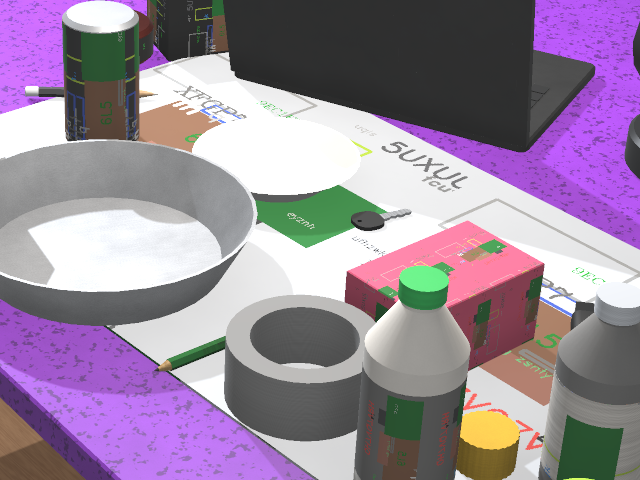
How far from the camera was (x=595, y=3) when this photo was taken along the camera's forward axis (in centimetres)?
180.9

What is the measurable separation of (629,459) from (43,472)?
1587 mm

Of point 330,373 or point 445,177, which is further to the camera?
point 445,177

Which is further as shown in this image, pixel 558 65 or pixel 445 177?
pixel 558 65

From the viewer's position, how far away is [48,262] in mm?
1256

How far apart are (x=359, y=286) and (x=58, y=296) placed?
0.711 feet

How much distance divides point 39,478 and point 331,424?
1.455 metres

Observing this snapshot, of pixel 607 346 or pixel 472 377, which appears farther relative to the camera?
pixel 472 377

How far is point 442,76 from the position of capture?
1.455 m

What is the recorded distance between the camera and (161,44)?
162.0 cm

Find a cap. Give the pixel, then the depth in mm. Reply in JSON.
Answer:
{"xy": [487, 446], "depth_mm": 1046}

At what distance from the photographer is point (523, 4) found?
4.469ft

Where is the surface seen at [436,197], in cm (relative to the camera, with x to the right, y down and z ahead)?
(10.1, -3.7, 139.0)

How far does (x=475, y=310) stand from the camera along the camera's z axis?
113.8cm

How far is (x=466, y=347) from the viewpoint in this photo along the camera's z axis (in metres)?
0.987

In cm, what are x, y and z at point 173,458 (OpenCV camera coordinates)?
(-9.7, 14.5, 106.4)

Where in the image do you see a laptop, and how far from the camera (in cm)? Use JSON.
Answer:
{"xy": [411, 62], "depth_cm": 146.1}

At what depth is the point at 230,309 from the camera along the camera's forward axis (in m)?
1.220

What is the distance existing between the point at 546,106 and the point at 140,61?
401mm
